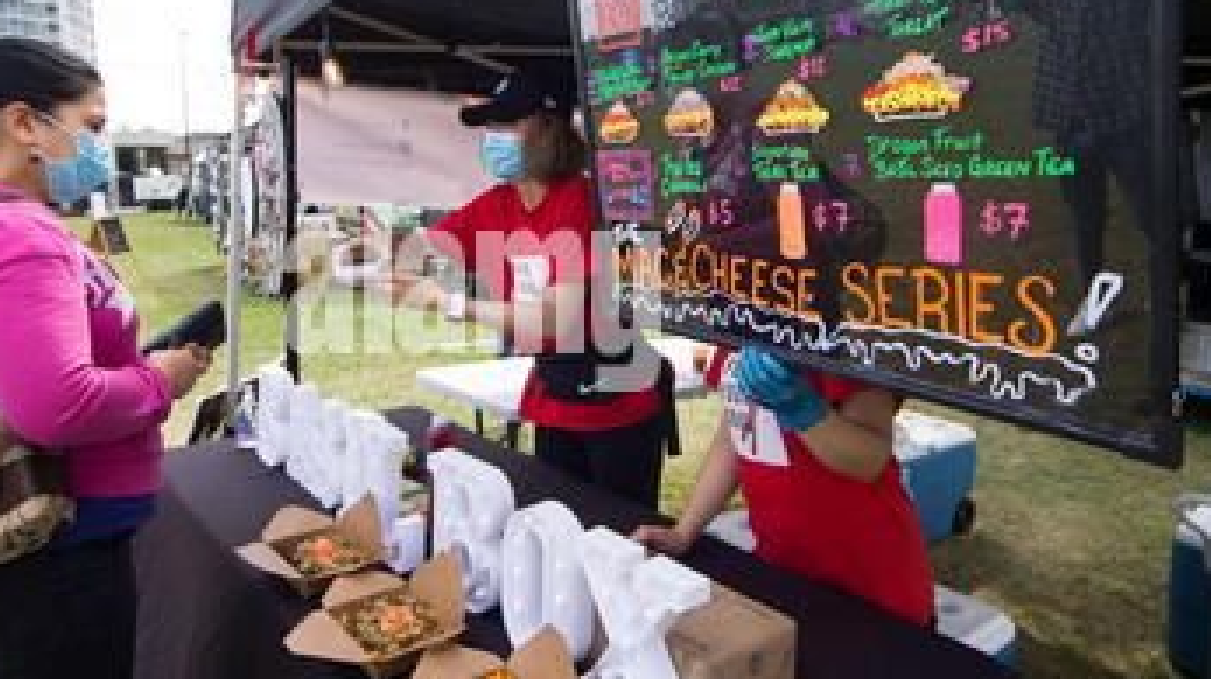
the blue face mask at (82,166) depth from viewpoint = 1.48 metres
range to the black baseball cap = 2.01 metres
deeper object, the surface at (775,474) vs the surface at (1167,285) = The surface at (775,474)
